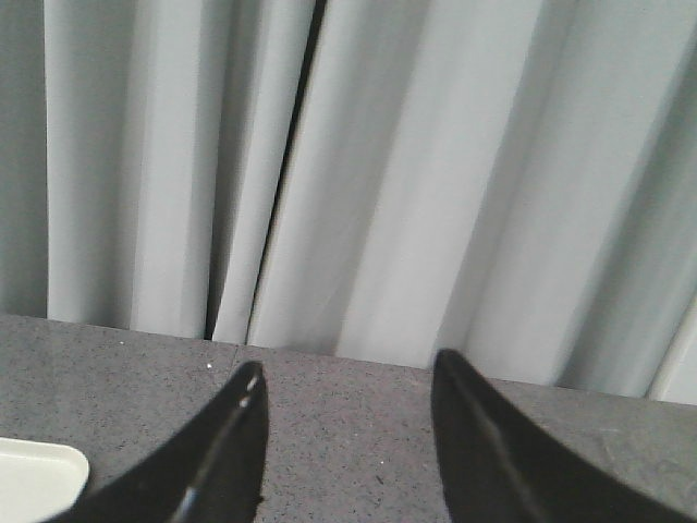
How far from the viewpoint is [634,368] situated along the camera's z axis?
0.720 m

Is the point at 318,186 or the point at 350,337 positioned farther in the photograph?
the point at 350,337

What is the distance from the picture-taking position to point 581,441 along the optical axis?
614 millimetres

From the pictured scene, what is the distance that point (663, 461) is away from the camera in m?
0.606

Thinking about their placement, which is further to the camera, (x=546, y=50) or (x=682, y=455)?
(x=682, y=455)

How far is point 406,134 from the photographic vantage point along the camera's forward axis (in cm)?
60.9

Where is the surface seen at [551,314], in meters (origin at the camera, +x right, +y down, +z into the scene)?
(0.260, 0.082, 0.679)

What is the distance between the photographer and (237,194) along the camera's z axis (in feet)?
1.969

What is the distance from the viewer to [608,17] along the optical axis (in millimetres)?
560

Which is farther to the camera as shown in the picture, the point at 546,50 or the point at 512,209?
the point at 512,209

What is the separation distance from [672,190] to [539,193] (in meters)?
0.155

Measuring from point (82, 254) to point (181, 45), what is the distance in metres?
0.273

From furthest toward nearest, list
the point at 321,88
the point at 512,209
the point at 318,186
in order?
the point at 512,209
the point at 318,186
the point at 321,88

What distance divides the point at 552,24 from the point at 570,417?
448 mm

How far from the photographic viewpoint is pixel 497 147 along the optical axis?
581 millimetres

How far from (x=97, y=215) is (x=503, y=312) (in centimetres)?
51.1

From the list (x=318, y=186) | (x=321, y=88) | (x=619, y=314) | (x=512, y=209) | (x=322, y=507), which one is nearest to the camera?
(x=322, y=507)

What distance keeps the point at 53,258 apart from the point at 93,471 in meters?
0.268

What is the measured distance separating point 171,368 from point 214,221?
0.173 meters

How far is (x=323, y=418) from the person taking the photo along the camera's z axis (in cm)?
57.4

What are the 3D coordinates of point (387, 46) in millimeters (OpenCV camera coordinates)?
(44, -213, 568)

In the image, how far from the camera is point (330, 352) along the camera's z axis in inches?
28.73

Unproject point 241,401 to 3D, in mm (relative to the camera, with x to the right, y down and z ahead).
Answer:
(-18, 26, 92)
